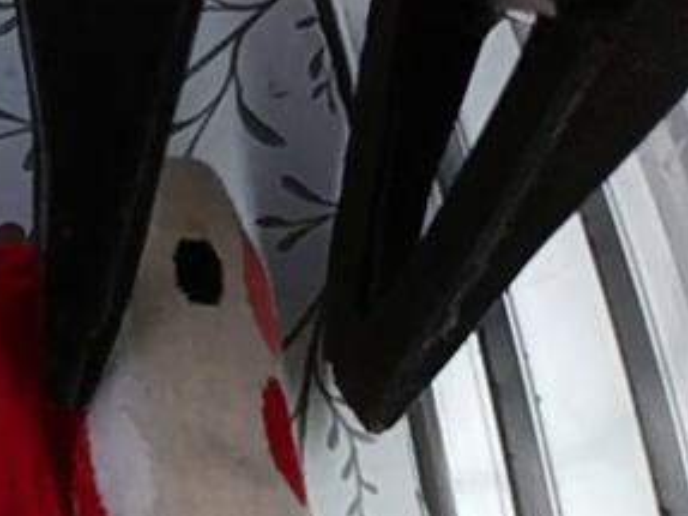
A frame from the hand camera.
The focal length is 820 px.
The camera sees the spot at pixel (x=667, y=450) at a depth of 13.7 cm.
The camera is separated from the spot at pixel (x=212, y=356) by 9.2 cm.
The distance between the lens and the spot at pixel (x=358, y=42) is 15.4 cm.
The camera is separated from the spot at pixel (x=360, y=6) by 15.9 cm.
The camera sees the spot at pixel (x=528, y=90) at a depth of 8.6 cm.
